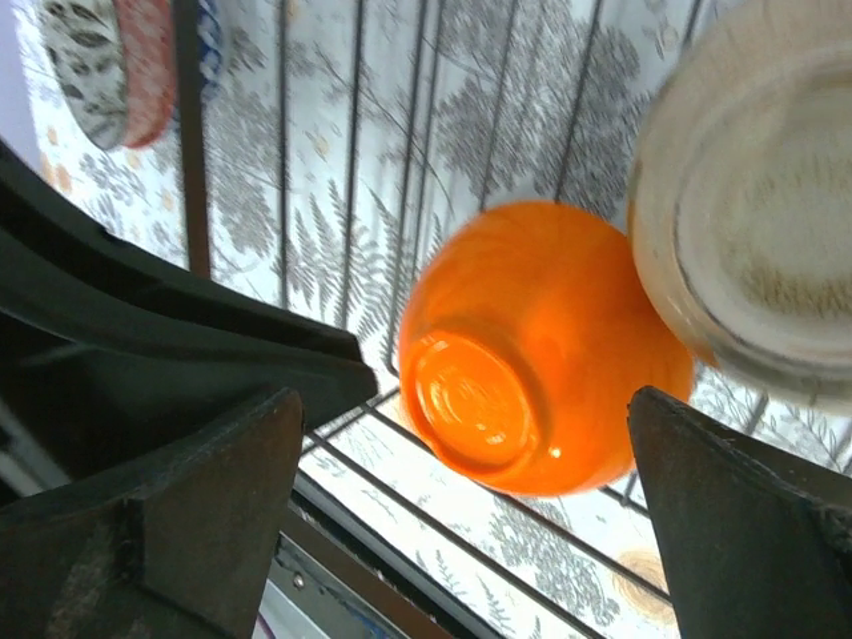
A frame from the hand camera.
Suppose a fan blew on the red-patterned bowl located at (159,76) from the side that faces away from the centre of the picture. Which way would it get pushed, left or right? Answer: right
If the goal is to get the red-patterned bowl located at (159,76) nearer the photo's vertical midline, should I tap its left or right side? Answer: left
